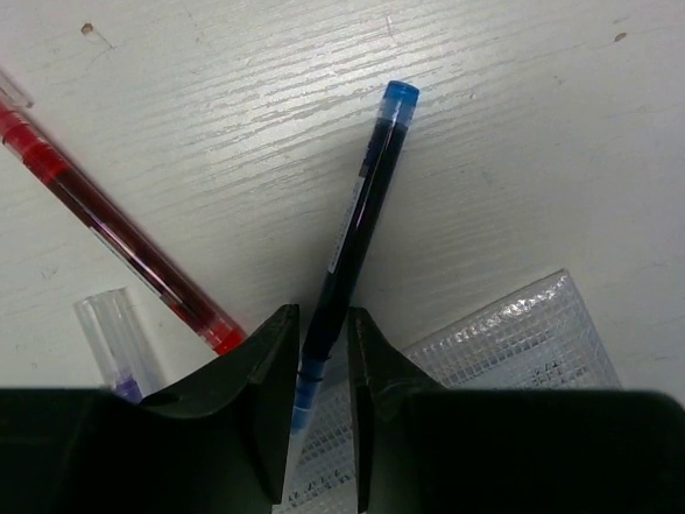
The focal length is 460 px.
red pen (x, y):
x=103, y=222
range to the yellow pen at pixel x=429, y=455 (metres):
not in the image
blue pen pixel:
x=365, y=204
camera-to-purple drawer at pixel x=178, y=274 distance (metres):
not in this picture
